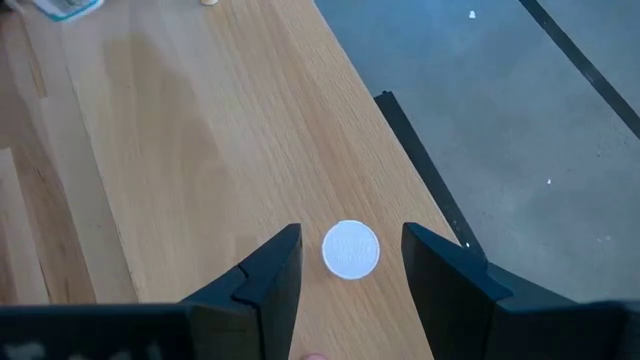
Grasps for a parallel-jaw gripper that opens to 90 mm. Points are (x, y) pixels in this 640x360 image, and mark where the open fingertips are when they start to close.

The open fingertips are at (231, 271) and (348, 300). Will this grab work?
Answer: No

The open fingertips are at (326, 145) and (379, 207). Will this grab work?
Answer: No

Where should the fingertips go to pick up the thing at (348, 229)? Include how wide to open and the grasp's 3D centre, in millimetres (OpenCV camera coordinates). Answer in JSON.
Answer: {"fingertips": [[317, 219], [376, 288]], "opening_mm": 48, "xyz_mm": [10, 39, 174]}

